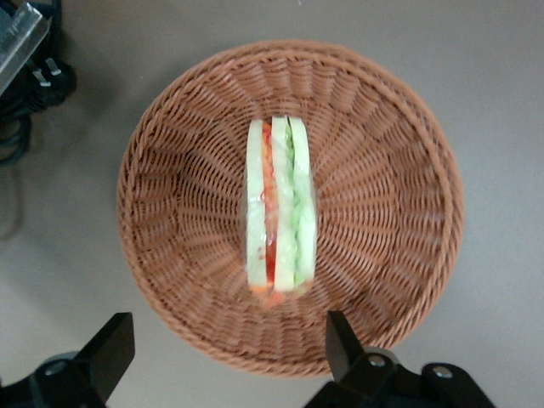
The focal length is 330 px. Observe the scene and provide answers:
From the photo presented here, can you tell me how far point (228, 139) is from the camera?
30.9cm

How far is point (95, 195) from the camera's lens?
1.155 ft

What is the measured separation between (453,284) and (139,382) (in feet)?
1.217

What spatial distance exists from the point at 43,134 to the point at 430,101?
388mm

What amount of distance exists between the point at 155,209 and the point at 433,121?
255mm

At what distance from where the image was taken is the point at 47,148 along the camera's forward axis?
0.347 meters

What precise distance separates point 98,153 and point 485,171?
0.383 m

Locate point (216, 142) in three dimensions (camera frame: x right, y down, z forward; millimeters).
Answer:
(-55, -62, 310)

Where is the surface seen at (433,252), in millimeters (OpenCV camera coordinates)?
(134, 37, 278)

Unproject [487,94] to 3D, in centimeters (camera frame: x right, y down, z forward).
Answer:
(19.0, -10.1, 29.2)

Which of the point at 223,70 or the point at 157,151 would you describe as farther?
the point at 157,151

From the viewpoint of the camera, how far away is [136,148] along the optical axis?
0.277 m

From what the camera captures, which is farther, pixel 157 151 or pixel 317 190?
pixel 317 190

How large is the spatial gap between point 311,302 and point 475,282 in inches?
6.46

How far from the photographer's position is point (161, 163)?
30.3 centimetres

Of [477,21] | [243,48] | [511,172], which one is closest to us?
[243,48]

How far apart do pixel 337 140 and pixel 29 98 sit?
29.3 cm

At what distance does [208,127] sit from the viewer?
30.6 centimetres

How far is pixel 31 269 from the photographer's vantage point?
37.9 cm

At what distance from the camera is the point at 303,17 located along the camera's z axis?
0.973ft

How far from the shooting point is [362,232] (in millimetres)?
318

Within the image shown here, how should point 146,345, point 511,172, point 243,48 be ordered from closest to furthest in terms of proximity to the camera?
point 243,48 < point 511,172 < point 146,345

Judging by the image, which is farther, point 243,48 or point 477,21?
point 477,21
